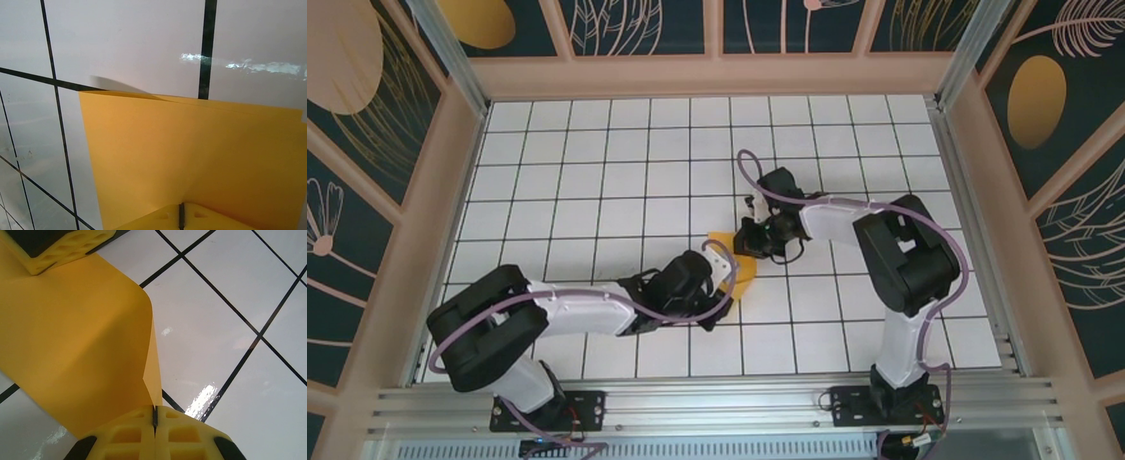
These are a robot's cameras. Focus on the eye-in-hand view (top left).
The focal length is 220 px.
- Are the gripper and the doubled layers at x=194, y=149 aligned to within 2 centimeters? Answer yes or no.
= No
